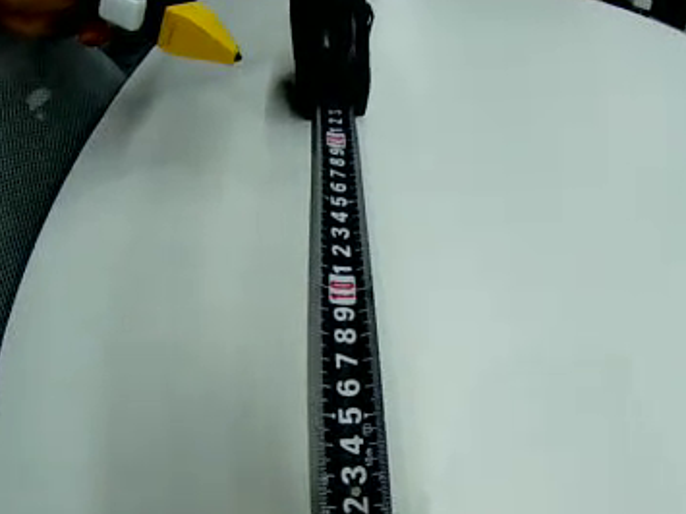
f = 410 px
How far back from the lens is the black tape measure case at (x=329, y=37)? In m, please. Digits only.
0.210
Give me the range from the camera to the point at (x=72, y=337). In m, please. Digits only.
0.173
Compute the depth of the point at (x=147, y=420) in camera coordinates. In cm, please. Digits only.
14.5
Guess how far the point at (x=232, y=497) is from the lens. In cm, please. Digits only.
12.5
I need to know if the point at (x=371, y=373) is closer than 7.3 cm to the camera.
no
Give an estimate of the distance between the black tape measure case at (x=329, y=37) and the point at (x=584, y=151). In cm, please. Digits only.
17.0
